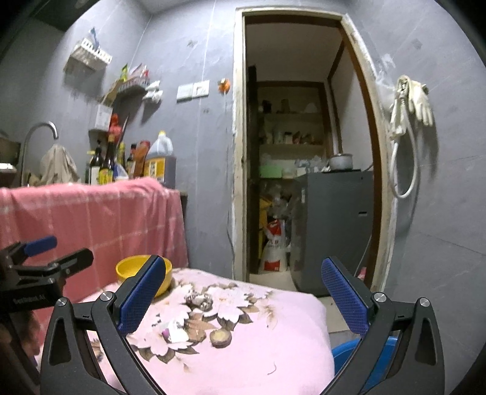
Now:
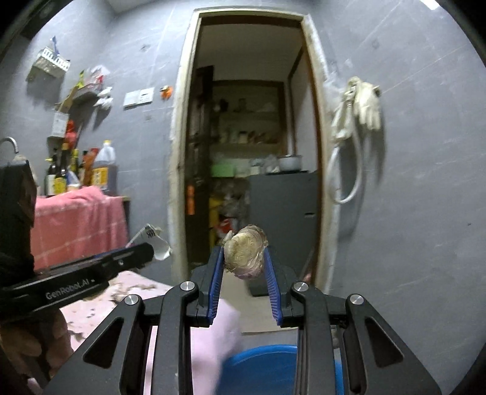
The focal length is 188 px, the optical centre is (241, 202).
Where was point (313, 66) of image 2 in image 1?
[361, 65]
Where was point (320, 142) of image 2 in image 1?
[376, 139]
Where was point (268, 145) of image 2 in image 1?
[314, 146]
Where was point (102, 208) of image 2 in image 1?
[161, 200]
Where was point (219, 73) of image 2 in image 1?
[261, 74]
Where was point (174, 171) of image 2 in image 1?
[239, 165]
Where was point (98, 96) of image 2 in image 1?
[146, 90]
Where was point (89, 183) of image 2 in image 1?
[142, 175]
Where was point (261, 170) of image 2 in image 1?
[308, 171]
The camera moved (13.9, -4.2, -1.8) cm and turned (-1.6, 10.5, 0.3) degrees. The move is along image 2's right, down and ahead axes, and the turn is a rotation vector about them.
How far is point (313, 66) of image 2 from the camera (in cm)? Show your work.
In image 1: (361, 65)
Lens distortion: too large to triangulate
Depth by eye: about 77.0 cm
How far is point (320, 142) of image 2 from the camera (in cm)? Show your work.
In image 1: (376, 139)
Lens distortion: too large to triangulate
Depth by eye: about 84.4 cm
